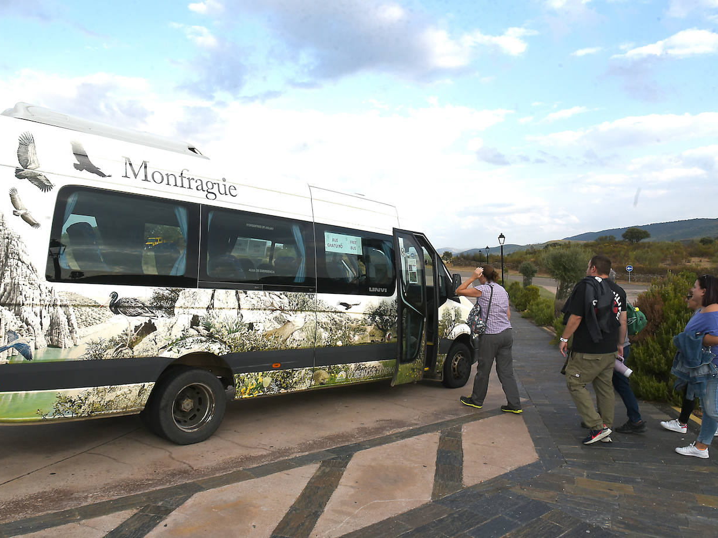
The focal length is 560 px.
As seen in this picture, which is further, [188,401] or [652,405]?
[652,405]

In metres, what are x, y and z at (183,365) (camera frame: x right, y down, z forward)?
(-1.69, 0.93, 5.37)

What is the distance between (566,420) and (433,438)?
1936mm

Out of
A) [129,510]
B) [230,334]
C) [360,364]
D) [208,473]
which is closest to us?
[129,510]

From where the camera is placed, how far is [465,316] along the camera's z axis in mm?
8806

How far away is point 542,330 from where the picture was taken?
18.2 meters

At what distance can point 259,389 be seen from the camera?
585 cm

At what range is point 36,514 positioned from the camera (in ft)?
12.5

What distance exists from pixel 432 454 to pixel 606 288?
7.95 ft

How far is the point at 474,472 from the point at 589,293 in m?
2.16

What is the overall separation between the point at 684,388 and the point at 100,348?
19.3 ft

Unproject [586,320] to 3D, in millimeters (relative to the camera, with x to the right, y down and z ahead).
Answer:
(2286, 519, 5670)

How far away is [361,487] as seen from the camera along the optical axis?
4465mm

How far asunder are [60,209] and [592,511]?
471 centimetres

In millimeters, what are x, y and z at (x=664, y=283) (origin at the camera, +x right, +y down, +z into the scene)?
(4995, 241, 9260)

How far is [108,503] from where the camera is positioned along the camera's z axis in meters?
4.04

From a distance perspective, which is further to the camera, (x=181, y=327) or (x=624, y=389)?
(x=624, y=389)

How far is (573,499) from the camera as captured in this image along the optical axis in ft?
14.2

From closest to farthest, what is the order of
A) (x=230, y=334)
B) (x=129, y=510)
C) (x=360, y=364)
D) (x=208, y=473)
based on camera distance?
(x=129, y=510) < (x=208, y=473) < (x=230, y=334) < (x=360, y=364)

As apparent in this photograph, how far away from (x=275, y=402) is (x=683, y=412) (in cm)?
481

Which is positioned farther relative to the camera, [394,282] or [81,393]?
[394,282]

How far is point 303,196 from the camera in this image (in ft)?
21.5

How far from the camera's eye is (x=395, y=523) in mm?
3849
